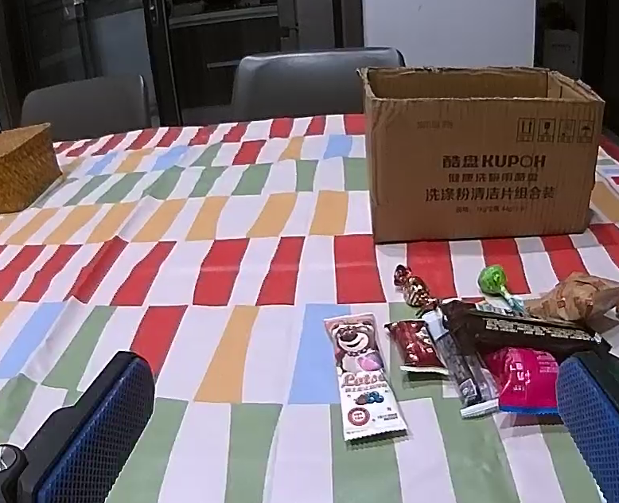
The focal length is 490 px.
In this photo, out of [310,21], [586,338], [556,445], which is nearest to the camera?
[556,445]

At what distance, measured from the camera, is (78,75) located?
179.1cm

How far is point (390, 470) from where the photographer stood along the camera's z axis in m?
0.275

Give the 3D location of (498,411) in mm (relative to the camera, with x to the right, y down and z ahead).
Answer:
(125, 111, 302)

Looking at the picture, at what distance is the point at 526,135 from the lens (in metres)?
0.417

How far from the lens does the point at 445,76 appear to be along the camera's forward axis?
53.2cm

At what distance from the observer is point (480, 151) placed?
431 mm

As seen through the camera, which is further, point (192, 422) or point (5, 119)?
point (5, 119)

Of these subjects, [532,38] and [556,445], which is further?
[532,38]

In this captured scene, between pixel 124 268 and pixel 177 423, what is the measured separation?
23.3cm

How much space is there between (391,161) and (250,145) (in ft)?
1.335

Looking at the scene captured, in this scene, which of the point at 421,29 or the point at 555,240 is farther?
the point at 421,29

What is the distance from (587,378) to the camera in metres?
0.090

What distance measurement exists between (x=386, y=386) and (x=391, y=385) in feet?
0.047

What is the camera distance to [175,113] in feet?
5.962

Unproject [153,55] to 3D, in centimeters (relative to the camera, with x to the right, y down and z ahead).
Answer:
(-60.5, -73.1, 169.1)

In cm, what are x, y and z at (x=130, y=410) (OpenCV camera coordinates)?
(-4.1, 3.6, 10.2)

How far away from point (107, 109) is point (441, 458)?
982mm

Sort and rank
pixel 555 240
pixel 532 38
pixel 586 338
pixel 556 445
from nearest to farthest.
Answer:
pixel 556 445
pixel 586 338
pixel 555 240
pixel 532 38

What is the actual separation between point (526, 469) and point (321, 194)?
42.4 centimetres

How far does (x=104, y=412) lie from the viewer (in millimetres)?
90

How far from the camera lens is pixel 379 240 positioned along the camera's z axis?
497 millimetres

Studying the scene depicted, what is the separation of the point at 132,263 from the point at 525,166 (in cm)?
41.9
